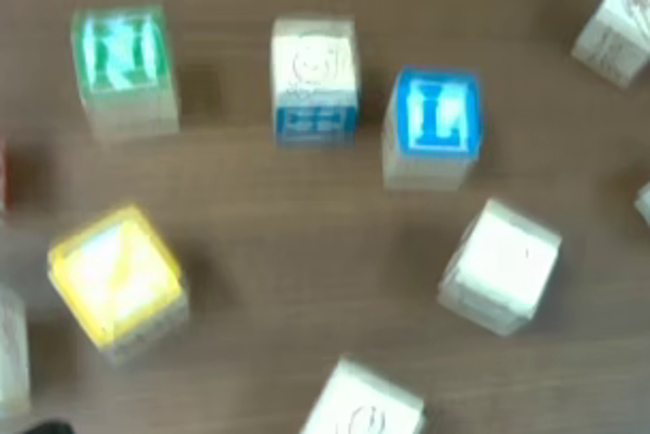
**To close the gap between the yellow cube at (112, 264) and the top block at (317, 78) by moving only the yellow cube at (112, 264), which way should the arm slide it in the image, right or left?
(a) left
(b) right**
(b)

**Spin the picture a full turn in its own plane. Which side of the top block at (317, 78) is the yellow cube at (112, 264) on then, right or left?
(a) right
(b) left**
(b)

